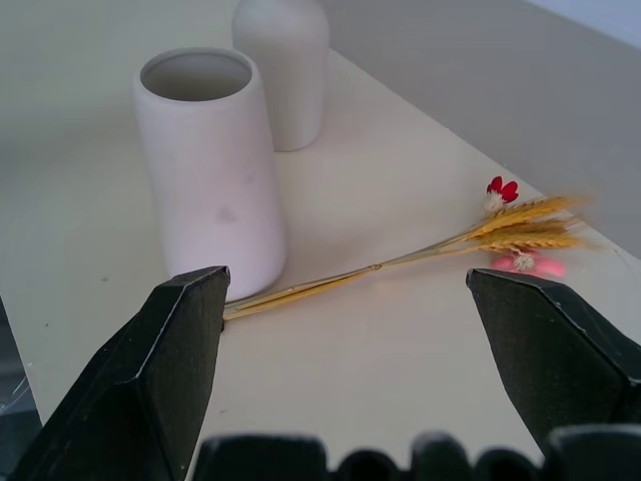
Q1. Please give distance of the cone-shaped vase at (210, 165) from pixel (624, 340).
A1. 15.9 centimetres

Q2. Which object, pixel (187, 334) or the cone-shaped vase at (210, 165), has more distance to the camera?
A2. the cone-shaped vase at (210, 165)

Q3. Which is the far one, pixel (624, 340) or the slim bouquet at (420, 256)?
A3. the slim bouquet at (420, 256)

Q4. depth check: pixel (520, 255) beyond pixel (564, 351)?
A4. yes

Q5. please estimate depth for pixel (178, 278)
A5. 8.6 centimetres

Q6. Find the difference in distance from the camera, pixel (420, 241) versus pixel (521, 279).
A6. 22.6 centimetres

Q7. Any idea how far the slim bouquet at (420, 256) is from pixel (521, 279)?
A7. 20.6 centimetres

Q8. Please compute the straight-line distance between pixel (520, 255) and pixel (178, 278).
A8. 25.6 centimetres

